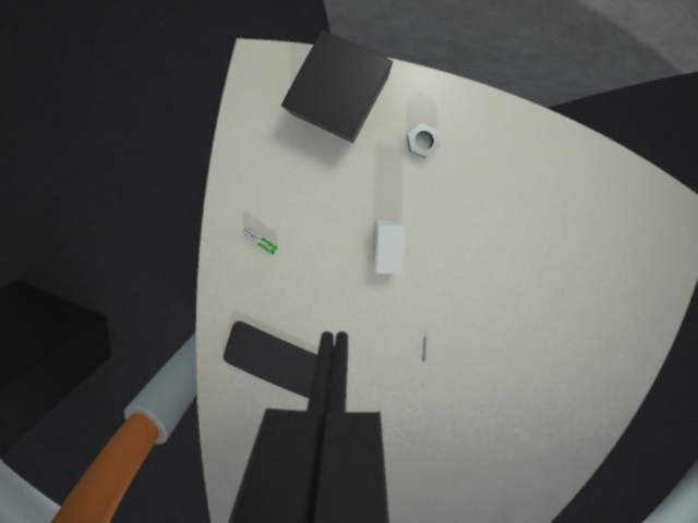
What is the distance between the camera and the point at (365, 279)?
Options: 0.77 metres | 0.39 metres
0.39 metres

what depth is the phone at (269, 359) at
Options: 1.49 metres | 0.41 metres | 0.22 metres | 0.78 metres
0.41 metres

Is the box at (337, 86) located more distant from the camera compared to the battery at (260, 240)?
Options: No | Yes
No

